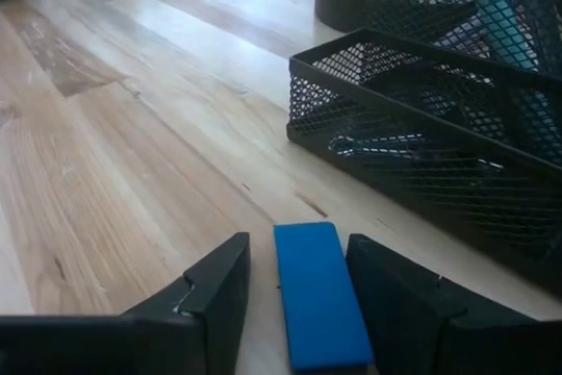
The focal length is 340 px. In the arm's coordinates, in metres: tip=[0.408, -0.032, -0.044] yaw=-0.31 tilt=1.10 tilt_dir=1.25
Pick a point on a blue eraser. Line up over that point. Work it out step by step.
Blue eraser: at (318, 292)
Spot straight below the gripper: (300, 246)
Gap right in the picture ≈ 0.003 m
Gap up in the picture ≈ -0.018 m
Picture right, in the arm's axes = (cos(yaw), sin(yaw)) = (cos(-0.31), sin(-0.31)) = (0.952, -0.305)
Picture up, in the arm's axes = (-sin(yaw), cos(yaw)) = (0.305, 0.952)
Move = gap right × picture right + gap up × picture up = 0.003 × (0.952, -0.305) + (-0.018) × (0.305, 0.952) = (-0.003, -0.018) m
Target = tip + move = (0.408, -0.032) + (-0.003, -0.018) = (0.405, -0.050) m
Length of the move = √((-0.003)² + (-0.018)²) = 0.018 m
Lined up already (within 0.02 m)? 0.018 < 0.02, so yes
